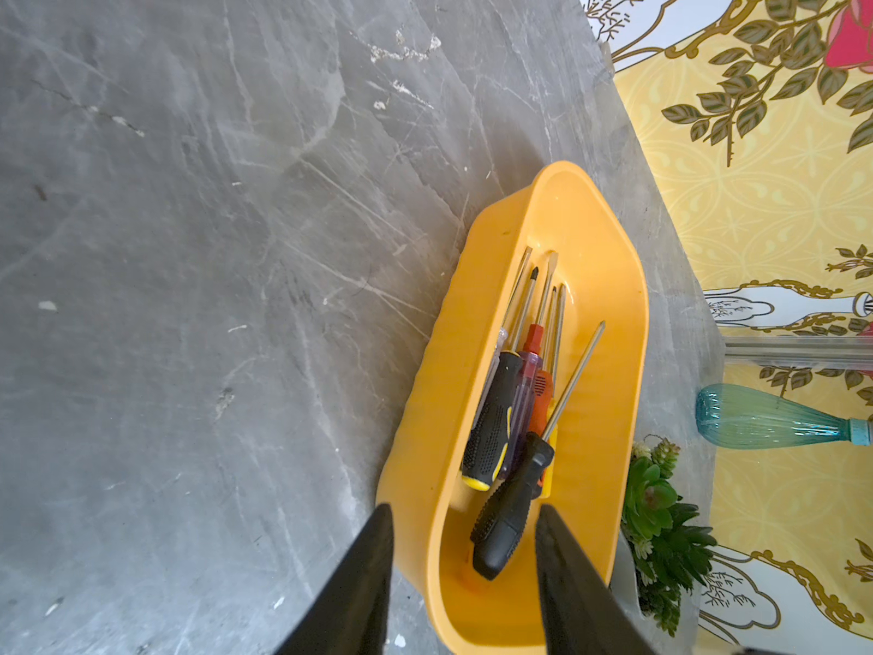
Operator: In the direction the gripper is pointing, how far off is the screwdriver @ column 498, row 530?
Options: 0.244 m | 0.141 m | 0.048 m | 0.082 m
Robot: 0.082 m
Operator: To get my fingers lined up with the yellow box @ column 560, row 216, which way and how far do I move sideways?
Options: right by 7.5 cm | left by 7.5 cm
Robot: right by 7.5 cm
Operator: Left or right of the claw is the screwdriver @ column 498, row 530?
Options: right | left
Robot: right
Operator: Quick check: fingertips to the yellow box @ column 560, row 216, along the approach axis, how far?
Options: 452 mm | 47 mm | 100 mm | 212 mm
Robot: 212 mm
